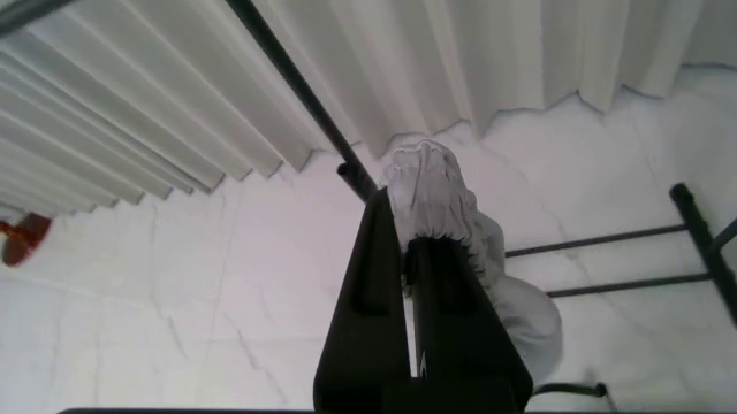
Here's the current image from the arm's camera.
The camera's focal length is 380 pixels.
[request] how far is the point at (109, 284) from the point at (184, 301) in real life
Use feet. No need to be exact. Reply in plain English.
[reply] They're about 2 feet apart.
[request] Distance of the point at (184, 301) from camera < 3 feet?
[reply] no
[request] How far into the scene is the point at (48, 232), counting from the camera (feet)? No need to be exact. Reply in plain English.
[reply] The camera is 7 feet from the point at (48, 232).
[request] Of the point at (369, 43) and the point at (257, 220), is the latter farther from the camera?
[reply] yes
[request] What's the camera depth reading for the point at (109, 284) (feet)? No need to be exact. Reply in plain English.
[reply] Maybe 6 feet.
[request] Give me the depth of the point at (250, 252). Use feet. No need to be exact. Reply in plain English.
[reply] Depth: 5 feet.
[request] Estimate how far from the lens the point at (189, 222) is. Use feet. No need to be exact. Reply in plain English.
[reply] I'd estimate 6 feet.
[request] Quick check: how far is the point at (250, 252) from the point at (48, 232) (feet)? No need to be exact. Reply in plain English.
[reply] roughly 5 feet
